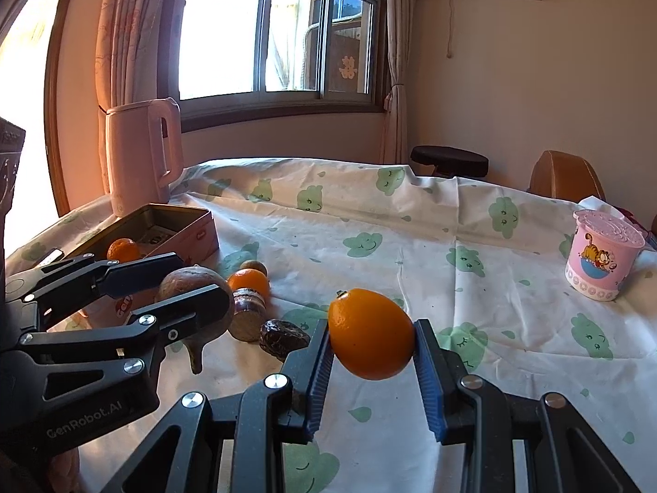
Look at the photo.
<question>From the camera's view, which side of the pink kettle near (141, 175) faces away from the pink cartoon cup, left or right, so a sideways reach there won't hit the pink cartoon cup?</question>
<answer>Left</answer>
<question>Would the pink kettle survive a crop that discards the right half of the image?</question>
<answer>Yes</answer>
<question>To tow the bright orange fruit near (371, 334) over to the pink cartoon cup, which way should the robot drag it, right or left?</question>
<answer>Right</answer>
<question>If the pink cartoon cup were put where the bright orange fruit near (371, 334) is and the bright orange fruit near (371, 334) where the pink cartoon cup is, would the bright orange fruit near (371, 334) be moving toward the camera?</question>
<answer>No</answer>
